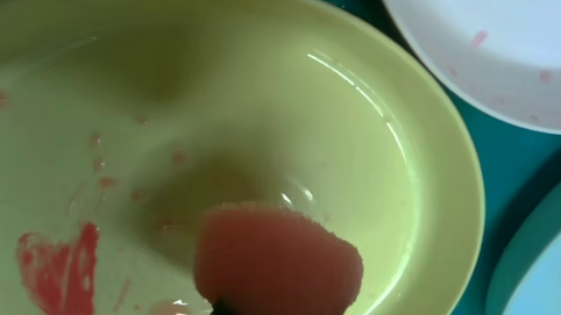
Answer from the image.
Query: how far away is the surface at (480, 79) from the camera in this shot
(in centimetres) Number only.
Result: 10.8
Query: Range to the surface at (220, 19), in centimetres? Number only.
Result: 9.3
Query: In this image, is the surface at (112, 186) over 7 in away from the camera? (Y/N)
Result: N
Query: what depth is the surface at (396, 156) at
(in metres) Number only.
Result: 0.124
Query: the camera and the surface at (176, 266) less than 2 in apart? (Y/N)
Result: N
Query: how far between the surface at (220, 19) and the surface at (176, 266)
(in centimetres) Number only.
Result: 8.6
